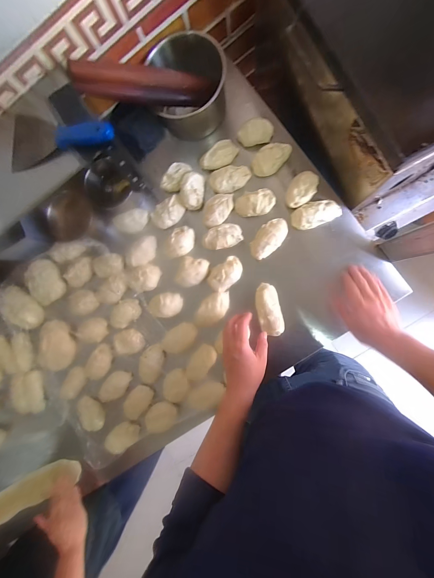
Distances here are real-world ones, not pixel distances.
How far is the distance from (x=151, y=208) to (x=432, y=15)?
2.217ft

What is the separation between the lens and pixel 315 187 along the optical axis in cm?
57.1

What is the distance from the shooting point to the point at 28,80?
485 mm

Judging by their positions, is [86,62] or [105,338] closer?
[86,62]

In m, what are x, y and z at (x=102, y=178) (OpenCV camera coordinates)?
(-0.294, -0.285, 0.619)

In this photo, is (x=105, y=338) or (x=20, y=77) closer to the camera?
(x=20, y=77)

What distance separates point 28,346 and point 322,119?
38.90 inches

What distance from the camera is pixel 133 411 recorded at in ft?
2.121

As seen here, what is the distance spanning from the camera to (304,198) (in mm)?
571

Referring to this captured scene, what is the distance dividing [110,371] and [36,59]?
0.703 metres

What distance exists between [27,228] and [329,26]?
2.709 feet

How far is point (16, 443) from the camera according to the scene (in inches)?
28.88

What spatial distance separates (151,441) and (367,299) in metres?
0.621

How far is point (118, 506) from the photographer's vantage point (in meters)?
0.836

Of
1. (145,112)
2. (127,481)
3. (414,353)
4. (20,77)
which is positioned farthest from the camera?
(127,481)

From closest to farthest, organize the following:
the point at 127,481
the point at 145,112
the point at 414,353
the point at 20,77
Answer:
the point at 414,353
the point at 20,77
the point at 145,112
the point at 127,481

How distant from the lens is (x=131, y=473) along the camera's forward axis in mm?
890

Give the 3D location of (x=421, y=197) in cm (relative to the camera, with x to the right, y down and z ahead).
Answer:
(51.7, -23.2, 60.8)

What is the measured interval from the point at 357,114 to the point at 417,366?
0.443 meters

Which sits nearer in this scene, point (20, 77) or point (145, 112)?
point (20, 77)

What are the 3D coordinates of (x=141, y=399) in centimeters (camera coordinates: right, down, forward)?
(-20.4, 29.9, 64.9)

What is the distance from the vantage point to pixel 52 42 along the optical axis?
0.457 m

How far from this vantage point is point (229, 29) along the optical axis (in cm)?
61.7
